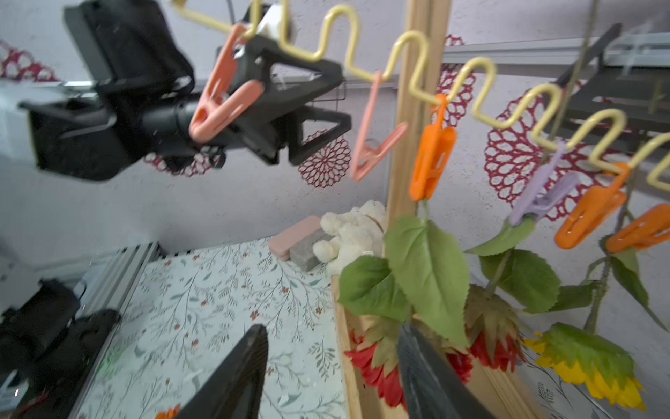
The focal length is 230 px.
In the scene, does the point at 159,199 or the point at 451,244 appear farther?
the point at 159,199

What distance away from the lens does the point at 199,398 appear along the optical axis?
0.061 m

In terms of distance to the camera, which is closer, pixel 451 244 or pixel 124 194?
pixel 451 244

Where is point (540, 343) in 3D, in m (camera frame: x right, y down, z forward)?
(0.220, 0.137, 0.247)

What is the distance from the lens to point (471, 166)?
1.732 ft

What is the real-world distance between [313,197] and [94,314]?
0.548 metres

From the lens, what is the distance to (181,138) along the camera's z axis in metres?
0.211

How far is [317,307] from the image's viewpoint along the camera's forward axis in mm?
475

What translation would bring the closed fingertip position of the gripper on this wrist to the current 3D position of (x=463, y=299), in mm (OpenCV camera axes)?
(99, 16, 83)

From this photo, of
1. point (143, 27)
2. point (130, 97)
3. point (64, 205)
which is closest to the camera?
point (143, 27)

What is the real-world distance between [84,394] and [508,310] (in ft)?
1.901

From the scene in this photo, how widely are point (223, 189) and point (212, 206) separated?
5.6 cm

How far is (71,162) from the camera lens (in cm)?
20.1

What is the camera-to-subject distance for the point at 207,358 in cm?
39.5

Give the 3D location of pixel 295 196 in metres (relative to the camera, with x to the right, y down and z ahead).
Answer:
(-0.115, -0.026, 0.732)

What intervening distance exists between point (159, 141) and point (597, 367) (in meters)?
0.448

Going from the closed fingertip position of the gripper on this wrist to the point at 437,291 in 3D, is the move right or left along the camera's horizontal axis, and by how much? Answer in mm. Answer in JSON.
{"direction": "right", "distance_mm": 80}

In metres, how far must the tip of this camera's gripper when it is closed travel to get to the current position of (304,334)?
0.376

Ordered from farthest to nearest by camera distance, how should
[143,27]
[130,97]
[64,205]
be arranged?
[64,205] → [130,97] → [143,27]

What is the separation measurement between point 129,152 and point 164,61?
79mm

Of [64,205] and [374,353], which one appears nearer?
[374,353]

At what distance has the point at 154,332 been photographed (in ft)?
1.428

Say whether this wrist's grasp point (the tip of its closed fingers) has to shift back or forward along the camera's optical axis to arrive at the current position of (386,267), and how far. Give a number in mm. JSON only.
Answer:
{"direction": "forward", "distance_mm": 125}

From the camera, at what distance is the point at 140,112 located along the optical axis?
205 mm

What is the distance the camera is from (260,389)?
83mm

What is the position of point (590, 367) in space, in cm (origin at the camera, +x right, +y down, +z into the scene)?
(24.2, 14.1, 21.9)

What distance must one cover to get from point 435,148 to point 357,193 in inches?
24.56
